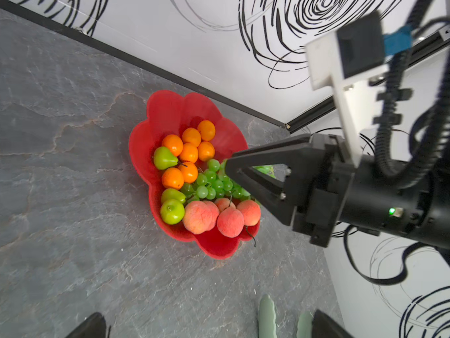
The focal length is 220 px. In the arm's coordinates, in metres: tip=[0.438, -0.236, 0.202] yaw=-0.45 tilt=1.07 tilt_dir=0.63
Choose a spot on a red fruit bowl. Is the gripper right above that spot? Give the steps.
Red fruit bowl: pixel (175, 112)
Spot straight below the gripper: (84, 312)
Error right in the picture ≈ 0.069 m
Error up in the picture ≈ 0.264 m
Picture right, in the arm's axes = (cos(yaw), sin(yaw)) = (cos(-0.45), sin(-0.45)) = (0.900, -0.435)
Picture up, in the arm's axes = (-sin(yaw), cos(yaw)) = (0.435, 0.900)
Move = error right · picture right + error up · picture up = 0.069 · (0.900, -0.435) + 0.264 · (0.435, 0.900) = (0.177, 0.208) m
Target = tip + move = (0.438, -0.236) + (0.177, 0.208) = (0.615, -0.028) m
Distance to move = √(0.177² + 0.208²) = 0.273 m
Lined up (within 0.02 m)? 0.273 ≥ 0.02, so no
